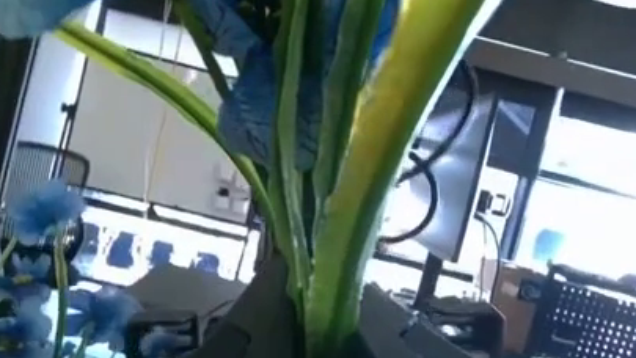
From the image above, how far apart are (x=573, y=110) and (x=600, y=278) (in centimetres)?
168.7

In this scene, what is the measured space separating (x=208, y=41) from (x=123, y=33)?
10.626 ft

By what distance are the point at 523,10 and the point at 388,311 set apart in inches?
140.93

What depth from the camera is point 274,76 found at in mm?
97

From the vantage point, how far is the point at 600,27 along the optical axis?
10.875 ft

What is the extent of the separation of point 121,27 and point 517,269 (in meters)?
2.528

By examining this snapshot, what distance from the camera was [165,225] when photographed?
9.757ft

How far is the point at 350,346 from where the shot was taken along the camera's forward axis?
72 millimetres

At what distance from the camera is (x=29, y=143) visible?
2.385 metres

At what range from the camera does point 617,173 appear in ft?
11.836

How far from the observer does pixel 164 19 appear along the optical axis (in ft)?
9.885

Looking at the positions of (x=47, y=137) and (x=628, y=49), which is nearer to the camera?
(x=47, y=137)

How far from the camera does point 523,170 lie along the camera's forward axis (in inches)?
140.42

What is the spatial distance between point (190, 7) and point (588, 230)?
13.047 ft

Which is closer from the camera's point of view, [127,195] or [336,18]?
[336,18]

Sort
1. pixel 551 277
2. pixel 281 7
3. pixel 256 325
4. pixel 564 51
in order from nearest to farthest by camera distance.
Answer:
1. pixel 256 325
2. pixel 281 7
3. pixel 551 277
4. pixel 564 51

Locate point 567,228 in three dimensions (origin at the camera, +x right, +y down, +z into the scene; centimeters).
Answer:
(166.1, 33.5, 359.9)

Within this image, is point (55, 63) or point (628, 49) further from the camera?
point (628, 49)

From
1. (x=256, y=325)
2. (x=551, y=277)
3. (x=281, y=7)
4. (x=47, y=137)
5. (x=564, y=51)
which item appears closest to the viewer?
(x=256, y=325)

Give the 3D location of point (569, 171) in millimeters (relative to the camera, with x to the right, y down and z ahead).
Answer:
(1659, -44, 3585)

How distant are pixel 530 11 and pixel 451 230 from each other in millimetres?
2724

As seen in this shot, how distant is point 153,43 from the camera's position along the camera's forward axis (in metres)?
3.002

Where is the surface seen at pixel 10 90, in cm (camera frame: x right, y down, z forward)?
(-33.2, -9.6, 51.7)
